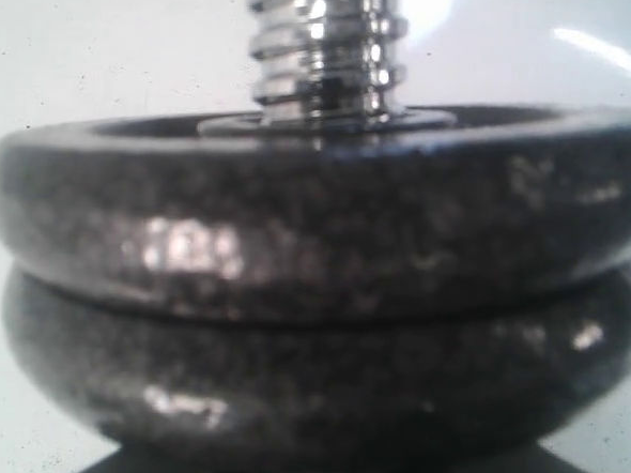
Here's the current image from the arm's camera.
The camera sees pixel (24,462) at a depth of 23.1 centimetres.
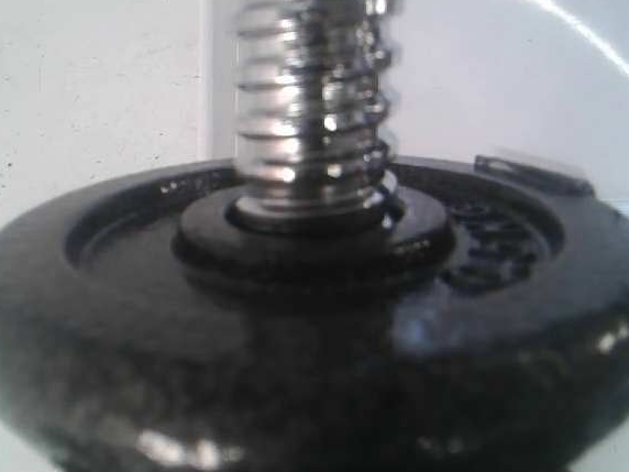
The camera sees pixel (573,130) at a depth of 27.6 centimetres.
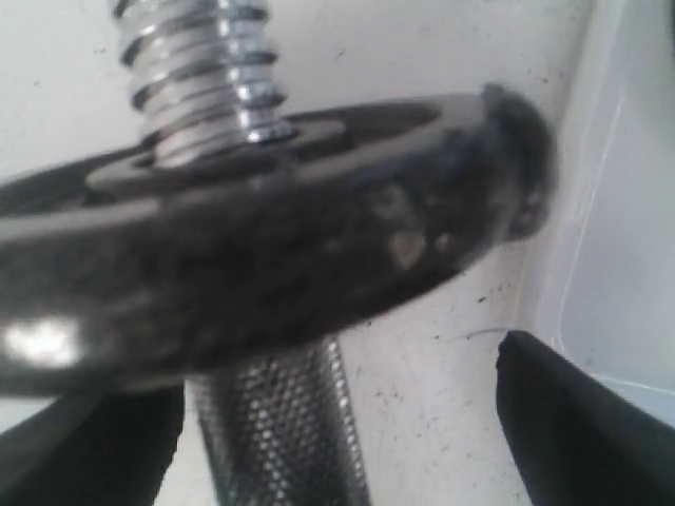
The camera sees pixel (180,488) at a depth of 13.0 centimetres.
